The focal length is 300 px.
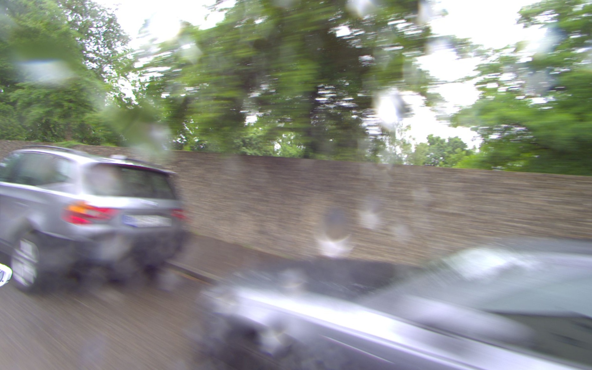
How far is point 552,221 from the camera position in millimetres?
4476

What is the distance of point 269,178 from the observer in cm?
708

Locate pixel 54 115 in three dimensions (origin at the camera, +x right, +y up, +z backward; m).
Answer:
(-10.26, 3.16, -12.87)

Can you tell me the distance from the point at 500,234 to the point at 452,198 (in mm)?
864

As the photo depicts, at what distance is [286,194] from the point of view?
6834 mm

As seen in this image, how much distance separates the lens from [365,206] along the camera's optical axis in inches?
233

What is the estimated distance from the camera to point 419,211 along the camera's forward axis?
541 centimetres

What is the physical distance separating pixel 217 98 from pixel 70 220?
7.84ft

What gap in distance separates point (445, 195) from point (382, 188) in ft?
3.60

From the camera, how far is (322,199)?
6.38 metres

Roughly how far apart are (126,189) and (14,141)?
670 inches

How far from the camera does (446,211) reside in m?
5.20

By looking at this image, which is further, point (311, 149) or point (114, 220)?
point (311, 149)

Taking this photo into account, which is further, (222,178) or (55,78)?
(55,78)

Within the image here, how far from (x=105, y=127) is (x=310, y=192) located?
32.5ft

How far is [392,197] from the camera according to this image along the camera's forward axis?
566 cm

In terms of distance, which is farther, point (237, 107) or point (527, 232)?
point (237, 107)

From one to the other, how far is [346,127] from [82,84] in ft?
37.6

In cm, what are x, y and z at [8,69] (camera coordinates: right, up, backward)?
(-1695, 697, -1785)

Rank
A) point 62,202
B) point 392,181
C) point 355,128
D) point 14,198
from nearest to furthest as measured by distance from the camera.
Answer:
point 62,202
point 14,198
point 392,181
point 355,128

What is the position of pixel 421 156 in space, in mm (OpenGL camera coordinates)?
(19373, 5569, -47501)

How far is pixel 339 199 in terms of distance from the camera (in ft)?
20.3

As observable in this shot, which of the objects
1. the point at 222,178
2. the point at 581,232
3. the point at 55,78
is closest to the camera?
the point at 581,232
